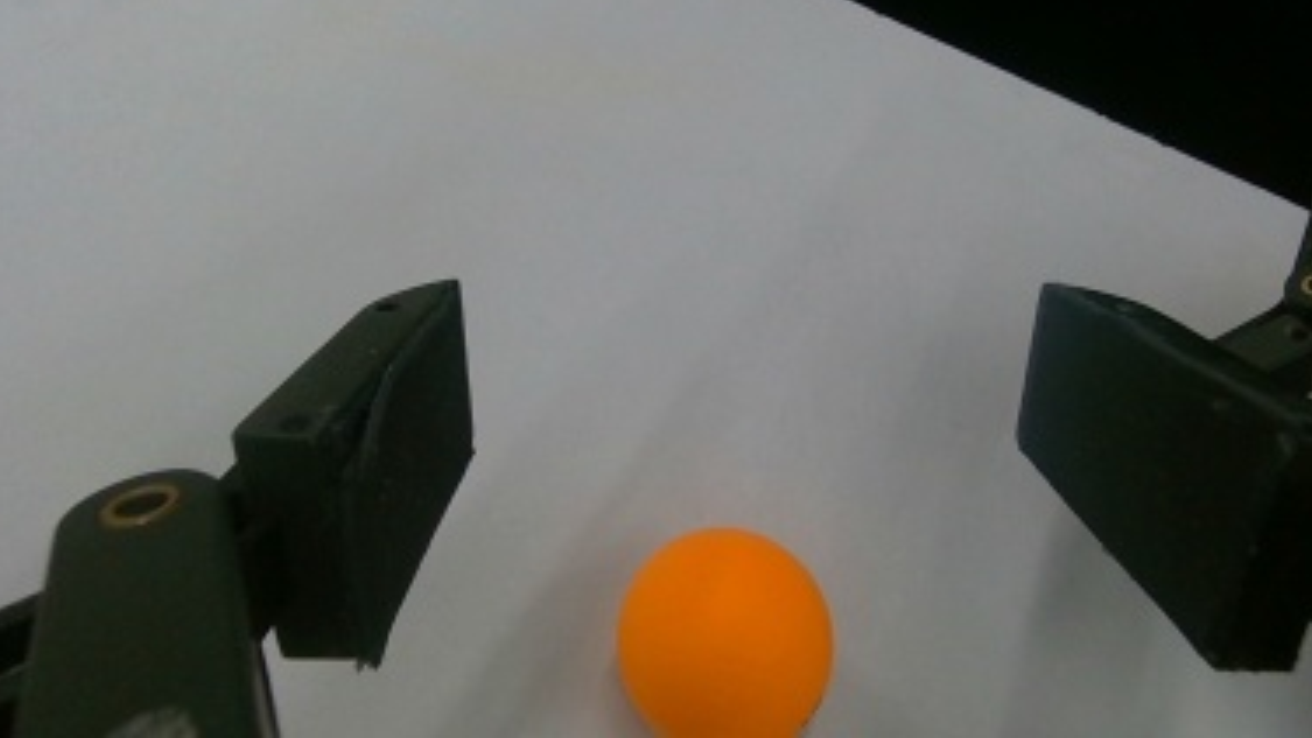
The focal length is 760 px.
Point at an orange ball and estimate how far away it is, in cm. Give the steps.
Pixel: (725, 624)
Edge pixels: (621, 633), (830, 633)
Span in the image = 830 - 621 = 209 px
True span: about 3.8 cm
Depth = focal length * true span / span in the image = 760 * 3.8 / 209 = 13.8 cm
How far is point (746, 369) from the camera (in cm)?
20.4
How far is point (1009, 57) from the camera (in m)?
0.422
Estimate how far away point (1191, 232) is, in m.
0.270
